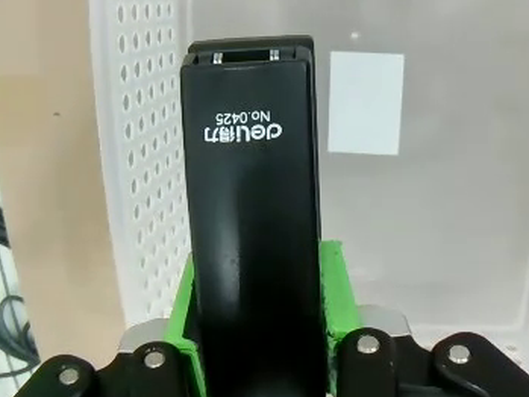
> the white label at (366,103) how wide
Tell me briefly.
Close to 3.5 cm.
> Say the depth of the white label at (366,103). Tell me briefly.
Roughly 26.2 cm from the viewpoint.
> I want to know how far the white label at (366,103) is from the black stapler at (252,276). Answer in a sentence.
They're about 16.3 cm apart.
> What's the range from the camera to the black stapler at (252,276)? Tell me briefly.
Estimated at 11.1 cm.
